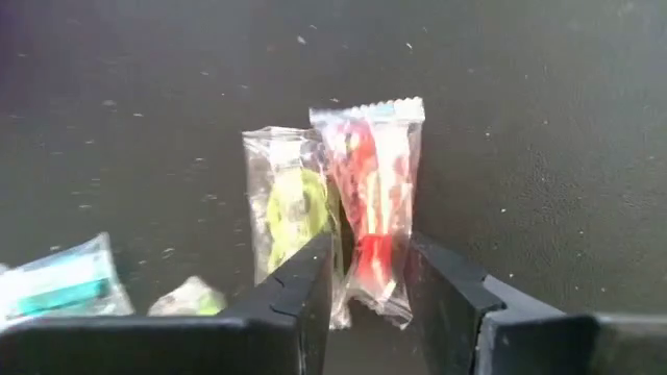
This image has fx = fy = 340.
Query: what is distance of the surface at (x=442, y=98) to the camera
Measure in cm. Tell me briefly.
Result: About 11.3 cm from the camera.
Query: what is distance of the surface at (x=161, y=268) to the camera
Measure in cm. Tell me briefly.
Result: About 14.7 cm from the camera.
Query: what is distance of the surface at (x=147, y=280) to the camera
Measure in cm. Tell me briefly.
Result: About 14.9 cm from the camera.
Query: what is distance of the surface at (x=103, y=114) to the camera
Measure in cm. Tell me briefly.
Result: About 16.0 cm from the camera.
Query: what is distance of the surface at (x=379, y=102) to the camera
Measure in cm. Tell me briefly.
Result: About 11.9 cm from the camera.
Query: what is distance of the surface at (x=336, y=111) to the camera
Measure in cm. Tell me briefly.
Result: About 12.4 cm from the camera.
Query: Where along the depth axis is the surface at (x=149, y=300), counting from the camera? Measure in cm. Tell me briefly.
Result: Estimated at 14.9 cm.
